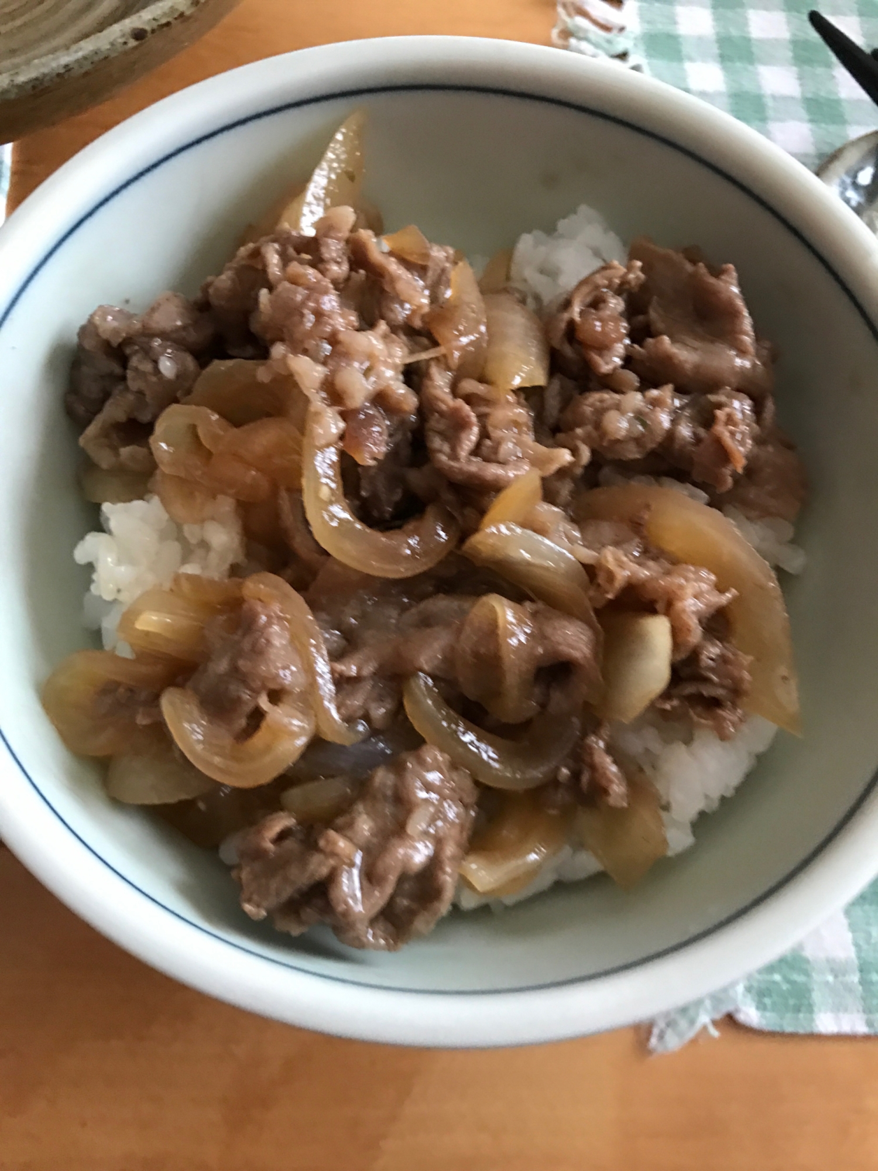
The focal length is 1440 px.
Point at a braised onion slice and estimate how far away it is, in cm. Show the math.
Position in the image: (730, 572)
Opposite edges: (639, 483), (801, 727)
Apparent span = sqrt((801 - 639)^2 + (727 - 483)^2) = 293 px
Actual span: about 5.4 cm
Depth = focal length * actual span / apparent span = 1440 * 5.4 / 293 = 26.5 cm
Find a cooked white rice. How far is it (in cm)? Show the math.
Position in the image: (647, 738)
Opposite edges: (103, 509), (770, 726)
Apparent span = sqrt((770 - 103)^2 + (726 - 509)^2) = 701 px
Actual span: about 13.6 cm
Depth = focal length * actual span / apparent span = 1440 * 13.6 / 701 = 27.9 cm
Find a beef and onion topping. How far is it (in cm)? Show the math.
Position in the image: (429, 557)
Opposite edges: (43, 698), (781, 428)
Apparent span = sqrt((781 - 43)^2 + (698 - 428)^2) = 786 px
Actual span: about 14.5 cm
Depth = focal length * actual span / apparent span = 1440 * 14.5 / 786 = 26.6 cm
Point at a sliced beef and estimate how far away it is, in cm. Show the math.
Position in the image: (459, 652)
Opposite edges: (332, 661), (594, 643)
Apparent span = sqrt((594 - 332)^2 + (661 - 643)^2) = 263 px
Actual span: about 4.7 cm
Depth = focal length * actual span / apparent span = 1440 * 4.7 / 263 = 25.7 cm
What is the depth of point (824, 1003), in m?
0.276
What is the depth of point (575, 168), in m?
0.301
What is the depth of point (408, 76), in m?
0.284
